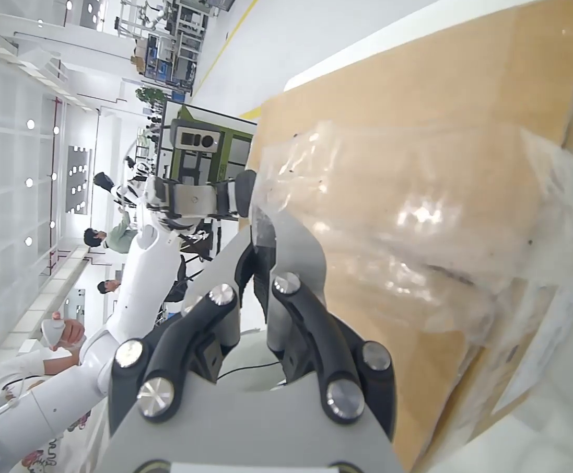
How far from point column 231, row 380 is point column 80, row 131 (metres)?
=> Best guess: 7.496m.
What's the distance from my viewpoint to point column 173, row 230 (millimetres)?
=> It's about 347mm away.
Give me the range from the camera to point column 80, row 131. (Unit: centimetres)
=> 546.4cm.
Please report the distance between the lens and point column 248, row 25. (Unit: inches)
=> 104.1in from the camera.
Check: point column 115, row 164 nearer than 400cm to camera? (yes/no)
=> no
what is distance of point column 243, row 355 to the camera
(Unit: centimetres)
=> Close to 84.0cm.
